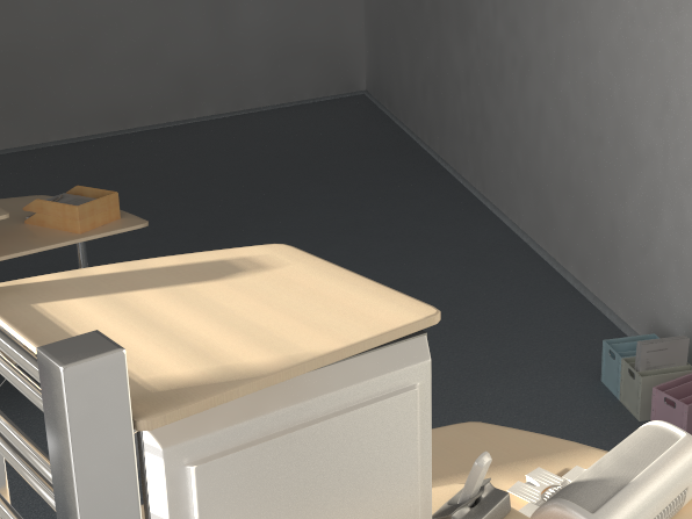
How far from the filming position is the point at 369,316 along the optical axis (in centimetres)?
146

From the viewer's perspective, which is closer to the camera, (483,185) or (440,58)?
(483,185)

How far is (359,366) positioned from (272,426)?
182 mm

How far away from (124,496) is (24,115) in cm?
790

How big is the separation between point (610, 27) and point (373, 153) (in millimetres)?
3690

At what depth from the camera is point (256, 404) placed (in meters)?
1.63

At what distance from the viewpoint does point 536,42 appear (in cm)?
571

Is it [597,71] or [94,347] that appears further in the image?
[597,71]

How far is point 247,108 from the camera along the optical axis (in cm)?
989

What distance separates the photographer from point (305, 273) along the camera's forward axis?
64.2 inches

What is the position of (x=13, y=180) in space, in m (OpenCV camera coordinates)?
(-2.43, -0.59, 7.80)

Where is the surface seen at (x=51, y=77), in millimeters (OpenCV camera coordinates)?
(-2416, -1509, 8669)

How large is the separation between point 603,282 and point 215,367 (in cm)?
408

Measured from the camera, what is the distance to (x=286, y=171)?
7.84 m

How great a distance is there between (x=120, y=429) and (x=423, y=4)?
729cm

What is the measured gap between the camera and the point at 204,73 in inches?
375

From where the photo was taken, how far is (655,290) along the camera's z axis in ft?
15.0

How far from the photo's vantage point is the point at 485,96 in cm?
673

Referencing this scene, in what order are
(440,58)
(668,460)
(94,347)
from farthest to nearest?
(440,58) → (668,460) → (94,347)

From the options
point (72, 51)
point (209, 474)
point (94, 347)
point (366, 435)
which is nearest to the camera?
point (94, 347)

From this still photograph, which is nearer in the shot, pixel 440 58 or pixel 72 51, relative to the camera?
pixel 440 58

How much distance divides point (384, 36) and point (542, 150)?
13.6 feet

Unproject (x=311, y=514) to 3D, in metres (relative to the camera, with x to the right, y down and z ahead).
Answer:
(-0.05, 0.41, 1.71)
